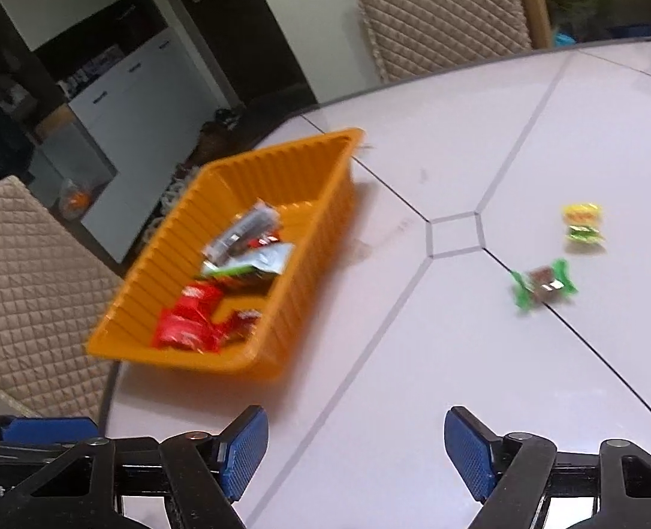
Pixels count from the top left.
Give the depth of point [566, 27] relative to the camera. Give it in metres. 1.074m
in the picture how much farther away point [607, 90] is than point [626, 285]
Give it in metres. 0.169m
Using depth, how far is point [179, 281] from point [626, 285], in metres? 0.418m
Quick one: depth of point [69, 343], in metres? 0.904m
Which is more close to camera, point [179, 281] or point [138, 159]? point [179, 281]
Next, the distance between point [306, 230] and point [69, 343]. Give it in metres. 0.831m
